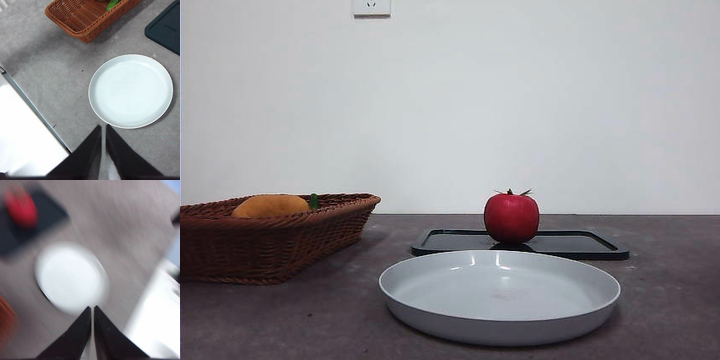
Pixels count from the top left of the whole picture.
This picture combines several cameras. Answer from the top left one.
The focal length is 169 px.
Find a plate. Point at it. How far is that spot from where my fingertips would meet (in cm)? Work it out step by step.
Where the fingertips would meet: at (104, 130), depth ≈ 12.3 cm
Plate: at (130, 90), depth ≈ 39.2 cm
Ahead = object depth - fingertip depth = 39.2 - 12.3 = 26.9 cm
Right of the fingertips ≈ 6.4 cm
Down from the fingertips ≈ -2.7 cm
Total distance = √(ahead² + right² + down²) = √(26.9² + 6.4² + (-2.7)²) = 27.8 cm
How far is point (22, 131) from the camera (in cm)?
41.1
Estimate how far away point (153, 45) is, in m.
0.44
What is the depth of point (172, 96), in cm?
36.6
